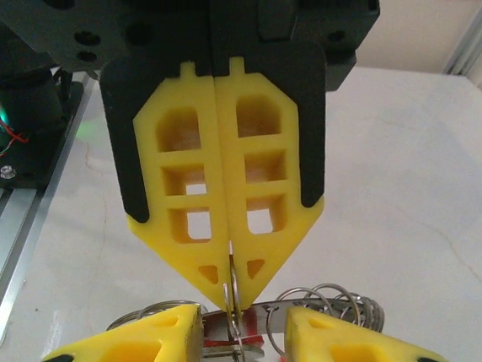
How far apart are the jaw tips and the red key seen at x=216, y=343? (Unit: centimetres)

1.4 centimetres

